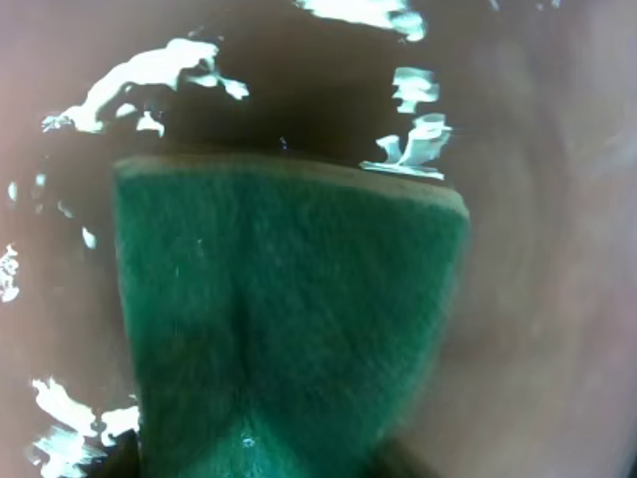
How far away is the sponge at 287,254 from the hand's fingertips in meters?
0.040m.
